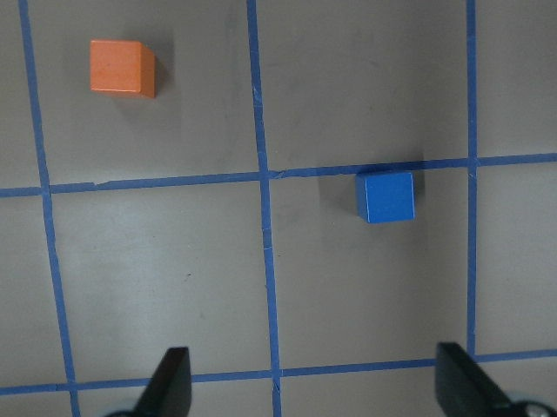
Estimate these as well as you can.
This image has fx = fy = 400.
**Question:** Measure the spot at pixel (85,30) to the spot at pixel (379,366), straight line.
[a] 80.7 cm [b] 128.7 cm [c] 50.5 cm
**Answer:** [c]

**Question:** how about the spot at pixel (483,264), is it farther than 81 cm from the camera
[a] No [b] Yes
**Answer:** [a]

**Question:** The spot at pixel (373,22): less than 60 cm from camera?
[a] No [b] Yes
**Answer:** [b]

**Question:** depth of the spot at pixel (85,30)
[a] 4.4 cm [b] 43.1 cm [c] 20.1 cm [d] 9.4 cm
**Answer:** [b]

